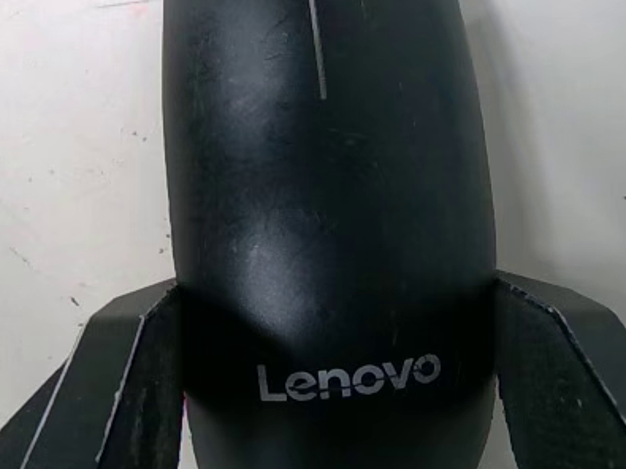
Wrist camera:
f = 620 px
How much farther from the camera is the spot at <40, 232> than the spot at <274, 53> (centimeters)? 2.5cm.
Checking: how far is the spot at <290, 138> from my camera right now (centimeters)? 9.1cm.
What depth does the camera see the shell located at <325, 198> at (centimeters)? 8.8cm.
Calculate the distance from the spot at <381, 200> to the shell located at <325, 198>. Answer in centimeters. 0.8cm.
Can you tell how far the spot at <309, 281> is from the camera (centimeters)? 8.5cm.
